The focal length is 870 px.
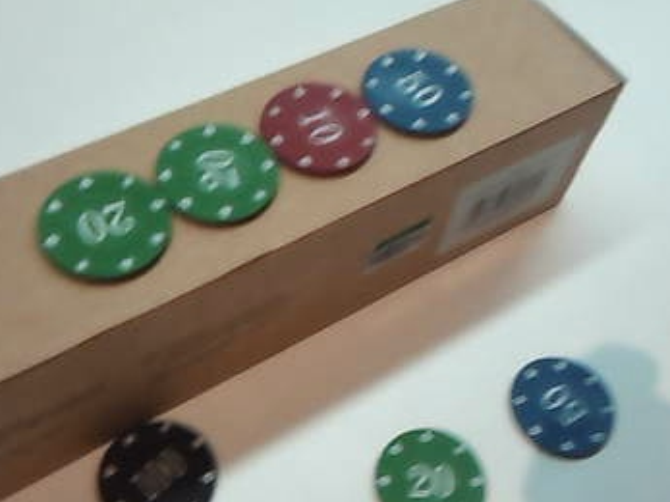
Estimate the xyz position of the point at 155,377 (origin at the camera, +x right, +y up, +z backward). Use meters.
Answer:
(-0.056, -0.040, -0.272)

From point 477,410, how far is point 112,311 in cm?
14.0

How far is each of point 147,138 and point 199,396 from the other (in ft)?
0.297

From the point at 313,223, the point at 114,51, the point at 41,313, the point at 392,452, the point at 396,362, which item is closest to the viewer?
the point at 41,313

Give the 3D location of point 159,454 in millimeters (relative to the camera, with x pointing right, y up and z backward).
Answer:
(-58, -67, -285)

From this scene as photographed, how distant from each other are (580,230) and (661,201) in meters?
0.043

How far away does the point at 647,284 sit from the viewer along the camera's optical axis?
35.6 centimetres

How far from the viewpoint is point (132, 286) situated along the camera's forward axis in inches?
9.68

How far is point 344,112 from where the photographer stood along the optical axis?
0.290m

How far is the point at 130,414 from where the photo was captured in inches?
11.07

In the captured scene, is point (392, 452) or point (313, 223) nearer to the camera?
point (313, 223)

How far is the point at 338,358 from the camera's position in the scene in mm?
317

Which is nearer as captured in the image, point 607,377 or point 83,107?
point 607,377

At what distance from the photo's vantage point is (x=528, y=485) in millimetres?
300

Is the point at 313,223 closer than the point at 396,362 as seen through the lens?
Yes

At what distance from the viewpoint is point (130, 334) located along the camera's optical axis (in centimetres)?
24.6

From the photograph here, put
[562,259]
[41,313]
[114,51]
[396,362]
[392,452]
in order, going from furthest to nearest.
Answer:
[114,51], [562,259], [396,362], [392,452], [41,313]

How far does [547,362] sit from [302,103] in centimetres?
13.2

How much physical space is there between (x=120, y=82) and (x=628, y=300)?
0.229 m

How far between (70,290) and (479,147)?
0.140 m

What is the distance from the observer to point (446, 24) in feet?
1.068

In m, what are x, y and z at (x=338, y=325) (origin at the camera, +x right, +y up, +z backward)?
(0.001, -0.028, -0.325)

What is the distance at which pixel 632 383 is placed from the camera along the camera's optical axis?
0.329 m
